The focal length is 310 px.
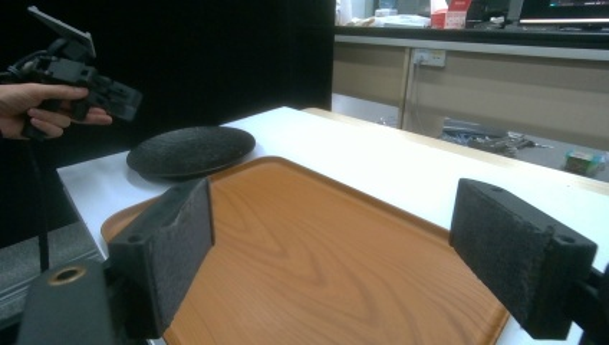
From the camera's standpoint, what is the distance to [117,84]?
17.27 inches

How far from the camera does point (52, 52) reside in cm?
40.7

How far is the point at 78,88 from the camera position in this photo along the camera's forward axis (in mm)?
411

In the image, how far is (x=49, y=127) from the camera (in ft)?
1.330

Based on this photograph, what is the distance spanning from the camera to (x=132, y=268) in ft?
0.203

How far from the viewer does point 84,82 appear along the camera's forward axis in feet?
1.337

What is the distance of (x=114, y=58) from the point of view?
647 millimetres

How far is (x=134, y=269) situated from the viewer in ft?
0.203

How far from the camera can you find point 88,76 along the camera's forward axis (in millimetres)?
407
